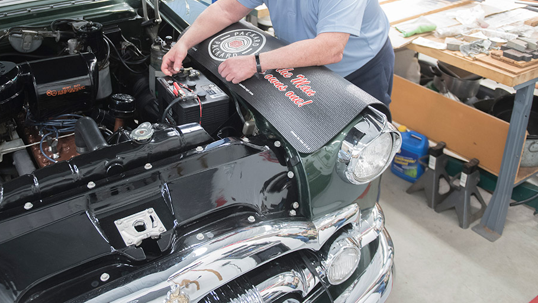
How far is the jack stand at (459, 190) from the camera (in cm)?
248.6
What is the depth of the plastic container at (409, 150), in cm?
272.9
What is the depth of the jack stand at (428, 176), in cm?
260.5
